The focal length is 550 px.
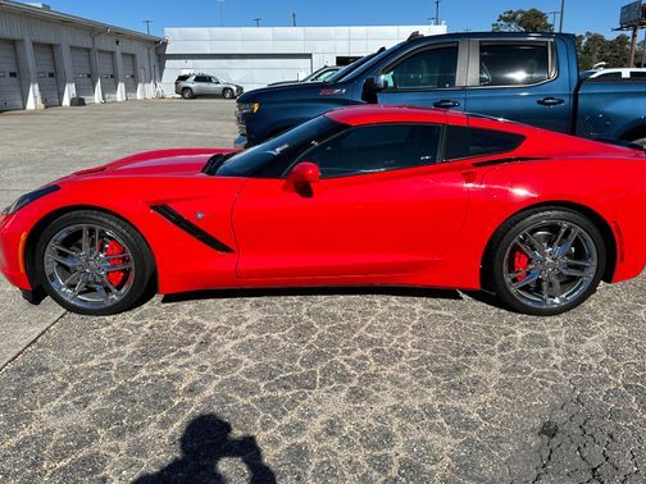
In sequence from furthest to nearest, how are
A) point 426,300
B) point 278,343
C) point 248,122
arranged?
point 248,122, point 426,300, point 278,343

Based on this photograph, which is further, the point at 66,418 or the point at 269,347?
the point at 269,347

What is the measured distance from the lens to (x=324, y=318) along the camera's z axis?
12.2 ft

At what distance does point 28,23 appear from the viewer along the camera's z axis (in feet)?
83.0

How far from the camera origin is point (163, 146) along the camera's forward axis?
43.1ft

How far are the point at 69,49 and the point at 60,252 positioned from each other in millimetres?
30081

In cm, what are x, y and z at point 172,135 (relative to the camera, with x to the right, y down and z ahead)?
(-424, -301, 1578)

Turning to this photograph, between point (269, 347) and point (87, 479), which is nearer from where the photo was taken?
point (87, 479)

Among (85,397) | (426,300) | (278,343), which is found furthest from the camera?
(426,300)

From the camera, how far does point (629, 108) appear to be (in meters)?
5.88

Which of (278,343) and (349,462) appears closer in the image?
(349,462)

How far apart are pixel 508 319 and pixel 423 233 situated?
0.85 metres

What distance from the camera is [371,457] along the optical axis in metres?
2.40

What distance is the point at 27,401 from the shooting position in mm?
2833

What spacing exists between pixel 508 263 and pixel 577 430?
136 centimetres

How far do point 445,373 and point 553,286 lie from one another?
3.92 ft

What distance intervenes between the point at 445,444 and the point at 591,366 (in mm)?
1179

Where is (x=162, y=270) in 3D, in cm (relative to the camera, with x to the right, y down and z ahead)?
(-104, 19, 361)

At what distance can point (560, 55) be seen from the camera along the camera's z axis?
6.07m

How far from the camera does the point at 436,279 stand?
370cm

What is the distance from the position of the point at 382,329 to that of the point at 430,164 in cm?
112

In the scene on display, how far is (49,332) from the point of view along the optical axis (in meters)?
3.57

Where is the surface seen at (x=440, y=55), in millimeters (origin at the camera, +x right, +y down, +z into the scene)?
(1313, -2084, 6187)
